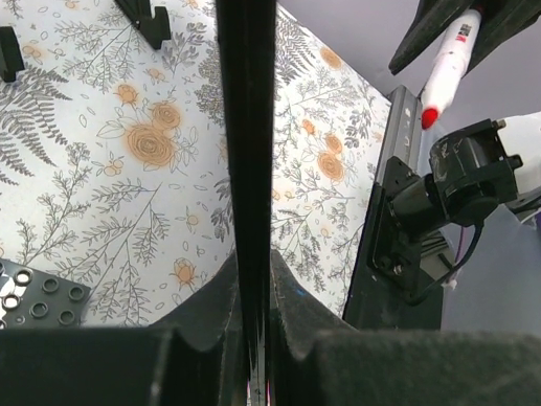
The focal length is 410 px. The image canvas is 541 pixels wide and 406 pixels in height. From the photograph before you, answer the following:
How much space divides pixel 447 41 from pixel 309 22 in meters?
0.590

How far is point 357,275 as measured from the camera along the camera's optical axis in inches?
16.82

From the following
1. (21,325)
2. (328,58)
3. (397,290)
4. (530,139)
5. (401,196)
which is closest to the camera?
(21,325)

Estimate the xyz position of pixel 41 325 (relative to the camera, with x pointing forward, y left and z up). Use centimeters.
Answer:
(23.9, 13.7, -7.3)

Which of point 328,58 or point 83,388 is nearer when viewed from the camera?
point 83,388

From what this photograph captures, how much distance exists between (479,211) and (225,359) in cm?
40.6

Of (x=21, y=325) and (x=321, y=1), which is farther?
(x=321, y=1)

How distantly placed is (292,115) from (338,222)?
0.142 m

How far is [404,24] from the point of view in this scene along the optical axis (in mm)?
630

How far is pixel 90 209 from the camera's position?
0.985 ft

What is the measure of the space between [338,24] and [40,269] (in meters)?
0.575

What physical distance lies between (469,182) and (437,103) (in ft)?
1.097

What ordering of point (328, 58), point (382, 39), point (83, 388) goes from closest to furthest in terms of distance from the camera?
point (83, 388) < point (328, 58) < point (382, 39)

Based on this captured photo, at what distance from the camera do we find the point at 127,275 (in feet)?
0.961

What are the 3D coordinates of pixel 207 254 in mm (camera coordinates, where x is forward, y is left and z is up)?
(339, 52, -43)

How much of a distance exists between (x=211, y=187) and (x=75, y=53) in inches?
6.65

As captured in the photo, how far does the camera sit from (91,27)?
384 millimetres

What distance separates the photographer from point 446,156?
16.68 inches

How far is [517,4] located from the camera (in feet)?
0.446

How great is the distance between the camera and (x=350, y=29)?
657mm

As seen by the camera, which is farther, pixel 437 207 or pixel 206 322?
pixel 437 207

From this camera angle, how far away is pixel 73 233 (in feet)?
0.936

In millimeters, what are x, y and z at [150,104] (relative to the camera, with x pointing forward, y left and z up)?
(380, 112, 92)
